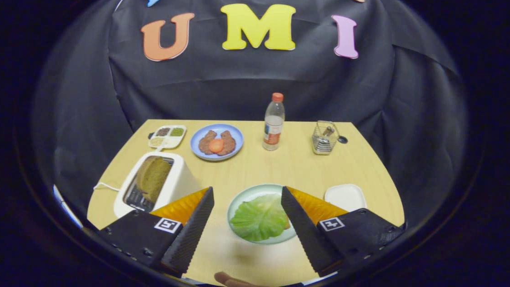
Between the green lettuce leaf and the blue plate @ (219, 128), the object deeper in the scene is the blue plate.
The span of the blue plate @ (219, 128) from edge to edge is 0.210 m.
